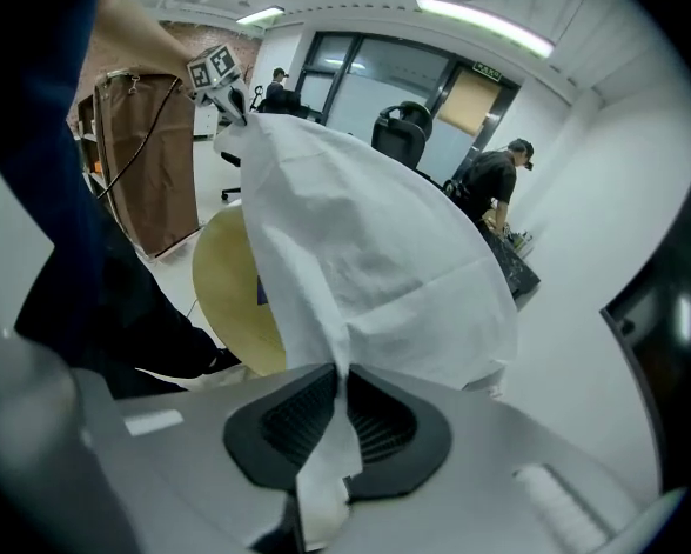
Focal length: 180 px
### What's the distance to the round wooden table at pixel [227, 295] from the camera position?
The camera is 232 mm from the round wooden table at pixel [227, 295].

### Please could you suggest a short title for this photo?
Handling White Cloth in an Office

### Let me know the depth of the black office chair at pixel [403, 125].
Estimated at 571 mm.

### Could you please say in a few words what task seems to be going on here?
Holding up and spreading white fabric

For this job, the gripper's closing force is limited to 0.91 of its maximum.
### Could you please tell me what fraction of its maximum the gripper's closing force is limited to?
0.91 of maximum

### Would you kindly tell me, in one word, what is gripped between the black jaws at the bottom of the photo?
Fabric

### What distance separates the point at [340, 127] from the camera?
It's roughly 2534 mm from the lens.

